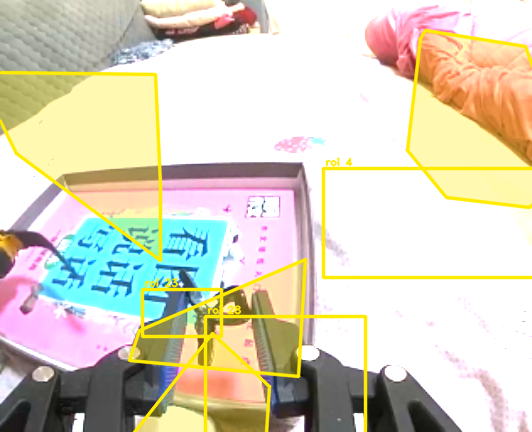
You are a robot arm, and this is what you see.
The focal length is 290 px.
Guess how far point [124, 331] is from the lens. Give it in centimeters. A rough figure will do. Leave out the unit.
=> 17
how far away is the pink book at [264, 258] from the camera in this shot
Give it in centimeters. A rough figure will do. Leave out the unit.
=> 23
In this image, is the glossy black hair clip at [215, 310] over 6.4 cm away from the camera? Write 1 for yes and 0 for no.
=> 1
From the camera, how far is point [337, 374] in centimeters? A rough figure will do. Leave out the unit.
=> 7
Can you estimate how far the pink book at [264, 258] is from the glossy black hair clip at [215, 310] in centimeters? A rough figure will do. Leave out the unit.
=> 11
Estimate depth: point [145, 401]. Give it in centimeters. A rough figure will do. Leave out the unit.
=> 6
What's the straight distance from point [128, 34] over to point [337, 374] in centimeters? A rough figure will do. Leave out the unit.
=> 173
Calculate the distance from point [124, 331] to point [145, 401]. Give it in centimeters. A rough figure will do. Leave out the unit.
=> 14
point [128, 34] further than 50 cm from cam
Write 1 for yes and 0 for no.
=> 1
